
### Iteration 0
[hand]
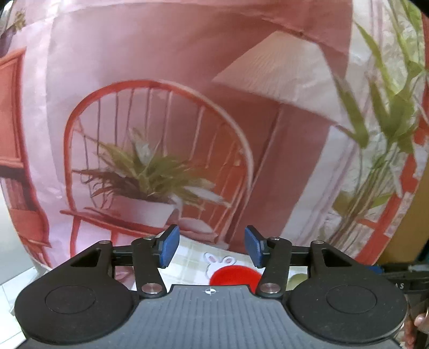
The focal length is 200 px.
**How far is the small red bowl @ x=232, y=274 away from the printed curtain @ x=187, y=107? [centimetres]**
30.1 cm

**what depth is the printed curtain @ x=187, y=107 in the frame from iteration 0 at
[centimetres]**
30.7 cm


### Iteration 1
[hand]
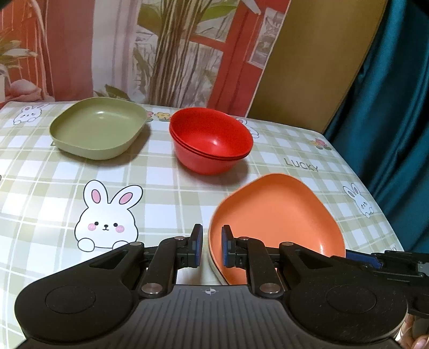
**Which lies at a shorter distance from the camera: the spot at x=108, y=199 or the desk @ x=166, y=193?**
The spot at x=108, y=199


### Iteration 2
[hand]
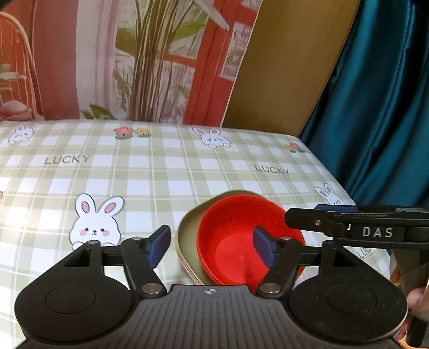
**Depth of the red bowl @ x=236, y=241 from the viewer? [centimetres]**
22.3 cm

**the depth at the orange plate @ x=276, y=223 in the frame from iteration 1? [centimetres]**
20.0 cm

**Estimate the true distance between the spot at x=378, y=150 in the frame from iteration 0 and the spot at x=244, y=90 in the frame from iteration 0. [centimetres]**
31.2 cm

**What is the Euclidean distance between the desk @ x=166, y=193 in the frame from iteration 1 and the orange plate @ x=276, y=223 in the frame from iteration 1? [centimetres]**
13.2 cm

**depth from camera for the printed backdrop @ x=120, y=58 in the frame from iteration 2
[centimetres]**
34.4 cm

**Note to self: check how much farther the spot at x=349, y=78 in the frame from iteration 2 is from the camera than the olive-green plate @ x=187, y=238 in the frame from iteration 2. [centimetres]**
22.5 cm

